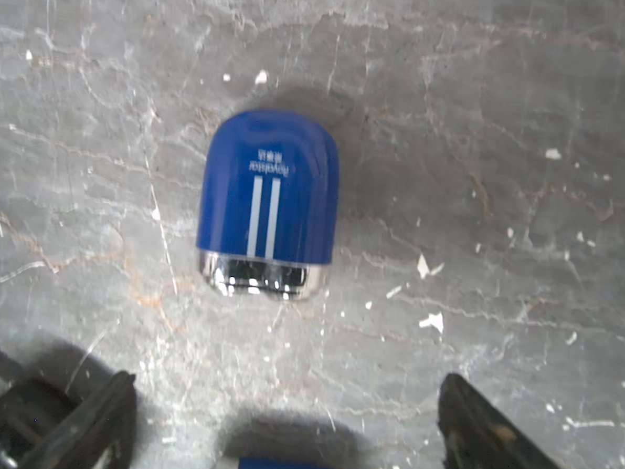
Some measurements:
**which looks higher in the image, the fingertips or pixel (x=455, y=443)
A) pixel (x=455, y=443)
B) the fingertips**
B

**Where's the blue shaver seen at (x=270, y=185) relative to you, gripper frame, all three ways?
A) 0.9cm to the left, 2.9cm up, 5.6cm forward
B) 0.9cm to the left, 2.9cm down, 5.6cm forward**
A

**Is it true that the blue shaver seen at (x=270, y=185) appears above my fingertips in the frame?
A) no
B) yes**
B

